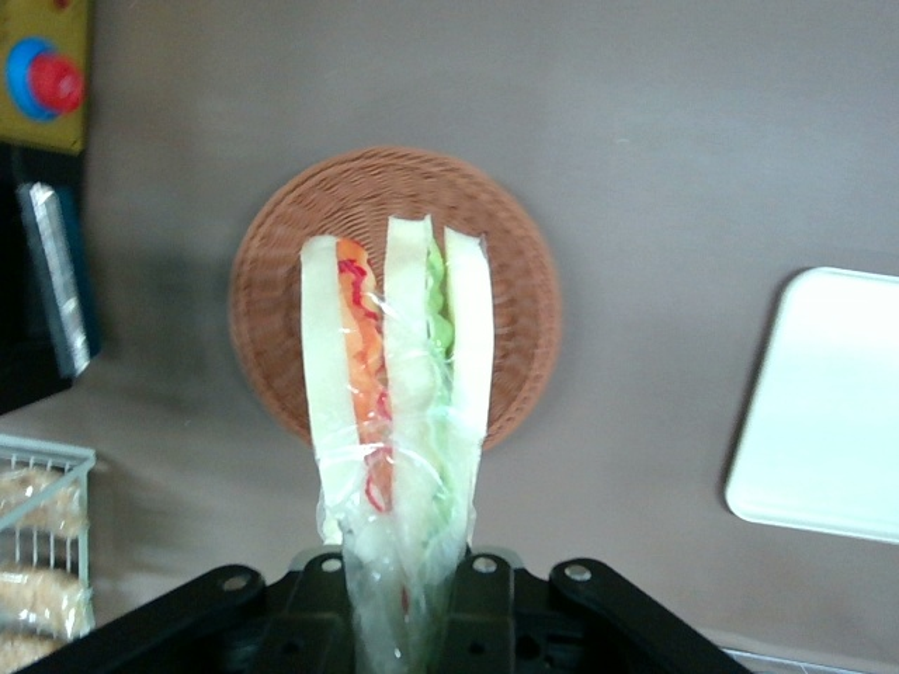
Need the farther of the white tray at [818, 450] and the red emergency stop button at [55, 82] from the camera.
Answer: The white tray is farther.
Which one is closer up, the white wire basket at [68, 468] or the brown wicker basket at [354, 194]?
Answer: Going with the brown wicker basket.
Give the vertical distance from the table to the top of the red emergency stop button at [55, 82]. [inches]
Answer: Its top is 3in up.
